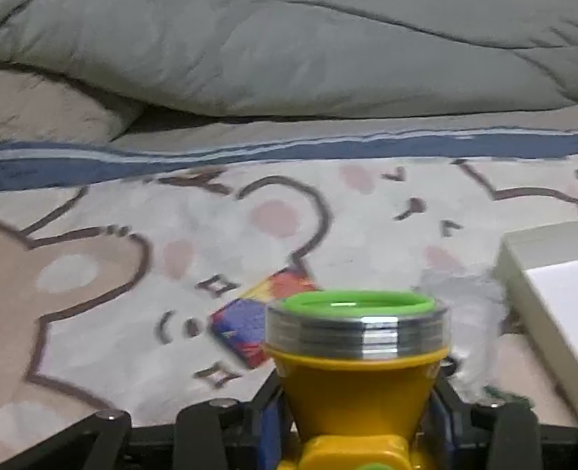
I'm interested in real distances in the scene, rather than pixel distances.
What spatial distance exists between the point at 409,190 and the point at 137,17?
430mm

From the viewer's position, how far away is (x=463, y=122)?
28.96 inches

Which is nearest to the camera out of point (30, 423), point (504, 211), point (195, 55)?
point (30, 423)

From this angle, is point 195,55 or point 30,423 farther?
point 195,55

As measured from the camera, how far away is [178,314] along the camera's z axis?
44.7 centimetres

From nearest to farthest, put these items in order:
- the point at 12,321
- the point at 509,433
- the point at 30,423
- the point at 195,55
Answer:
the point at 509,433 < the point at 30,423 < the point at 12,321 < the point at 195,55

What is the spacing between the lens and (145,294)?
464 millimetres

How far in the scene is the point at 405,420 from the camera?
0.110 metres

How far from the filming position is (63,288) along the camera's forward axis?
18.40 inches

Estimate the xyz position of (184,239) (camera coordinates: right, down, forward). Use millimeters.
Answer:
(-105, 4, 512)

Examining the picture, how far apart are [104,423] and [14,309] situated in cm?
41.7

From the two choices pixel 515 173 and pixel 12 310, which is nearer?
pixel 12 310

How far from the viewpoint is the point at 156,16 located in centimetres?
65.7

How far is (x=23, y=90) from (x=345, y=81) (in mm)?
442

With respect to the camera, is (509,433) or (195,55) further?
(195,55)

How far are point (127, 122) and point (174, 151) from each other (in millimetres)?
110

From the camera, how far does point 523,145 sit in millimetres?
648

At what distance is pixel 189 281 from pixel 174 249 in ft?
0.143

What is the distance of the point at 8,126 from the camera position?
570 millimetres

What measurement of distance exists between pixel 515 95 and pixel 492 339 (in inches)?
19.87

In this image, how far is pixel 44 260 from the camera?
0.488 m

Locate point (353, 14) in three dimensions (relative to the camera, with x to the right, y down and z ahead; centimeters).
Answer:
(9.1, -33.9, 73.9)

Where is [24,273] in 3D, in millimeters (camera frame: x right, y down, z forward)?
(-270, 36, 475)
